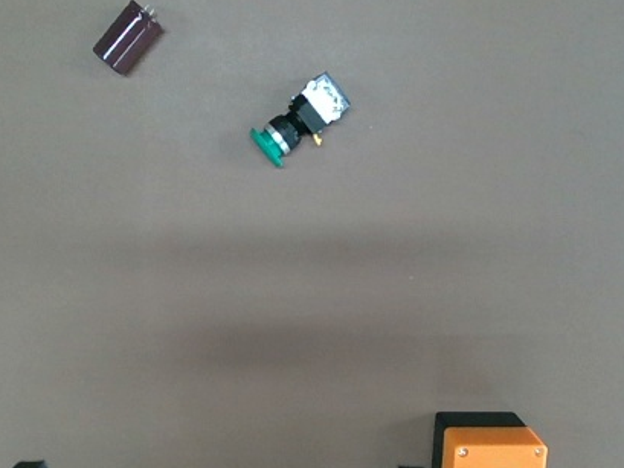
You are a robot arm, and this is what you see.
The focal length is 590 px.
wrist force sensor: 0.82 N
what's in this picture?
a plain grey-brown surface with a dark purple cylinder, a push button with a green cap, and part of an orange and black box at the bottom edge.
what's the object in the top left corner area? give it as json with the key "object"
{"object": "dark purple cylinder with metal terminals, looks like a capacitor"}
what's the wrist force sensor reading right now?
the wrist force sensor reads 0.82 N.
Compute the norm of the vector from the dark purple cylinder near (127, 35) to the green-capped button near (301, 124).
0.153 m
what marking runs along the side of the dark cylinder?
a pale lengthwise stripe
